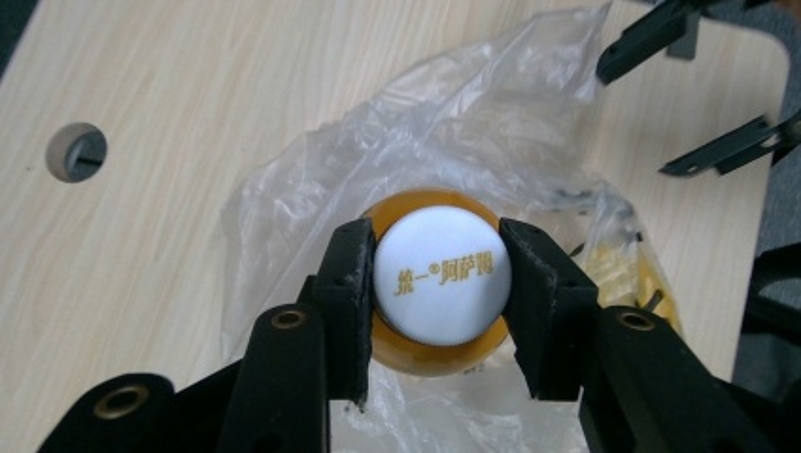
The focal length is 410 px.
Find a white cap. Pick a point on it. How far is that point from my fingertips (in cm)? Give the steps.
Where the fingertips would meet: at (435, 254), depth ≈ 11.4 cm
White cap: at (443, 268), depth ≈ 8.7 cm
Ahead = object depth − fingertip depth = 8.7 − 11.4 = -2.7 cm
Right of the fingertips ≈ -0.1 cm
Down from the fingertips ≈ 0.1 cm
Distance = √(ahead² + right² + down²) = √((-2.7)² + (-0.1)² + 0.1²) = 2.7 cm
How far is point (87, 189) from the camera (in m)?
0.317
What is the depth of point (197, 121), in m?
0.324
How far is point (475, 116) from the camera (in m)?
0.280
